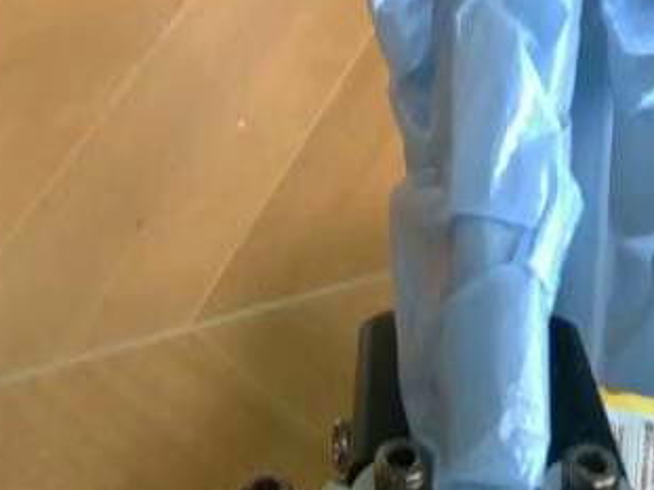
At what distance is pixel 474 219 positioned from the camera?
0.08 metres

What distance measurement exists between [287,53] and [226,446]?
241mm

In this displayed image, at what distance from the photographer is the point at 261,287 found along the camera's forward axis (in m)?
0.47

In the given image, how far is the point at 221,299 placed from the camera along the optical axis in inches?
18.58

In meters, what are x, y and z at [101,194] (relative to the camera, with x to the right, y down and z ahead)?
(-0.161, -0.026, 0.512)

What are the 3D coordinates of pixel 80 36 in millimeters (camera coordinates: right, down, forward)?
(-193, -123, 571)

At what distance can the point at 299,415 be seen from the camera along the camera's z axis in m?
0.44

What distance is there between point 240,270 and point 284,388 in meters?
0.07

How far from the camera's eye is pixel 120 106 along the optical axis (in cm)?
54.1

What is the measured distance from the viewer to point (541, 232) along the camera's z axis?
8.0 cm

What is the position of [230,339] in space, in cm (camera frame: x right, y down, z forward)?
(-6.3, 4.8, 46.1)

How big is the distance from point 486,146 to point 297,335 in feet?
1.26

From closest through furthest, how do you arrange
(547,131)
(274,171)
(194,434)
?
(547,131)
(194,434)
(274,171)

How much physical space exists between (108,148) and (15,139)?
7.1 centimetres

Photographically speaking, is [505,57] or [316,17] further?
[316,17]

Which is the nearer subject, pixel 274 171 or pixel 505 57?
pixel 505 57

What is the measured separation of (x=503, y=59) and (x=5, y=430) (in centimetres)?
44.6

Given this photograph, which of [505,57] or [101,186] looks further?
[101,186]

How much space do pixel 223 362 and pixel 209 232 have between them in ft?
0.25

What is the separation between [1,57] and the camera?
1.862 feet

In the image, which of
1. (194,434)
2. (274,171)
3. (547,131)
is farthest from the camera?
(274,171)

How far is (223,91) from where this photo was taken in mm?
539

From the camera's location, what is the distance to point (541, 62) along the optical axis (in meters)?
0.08
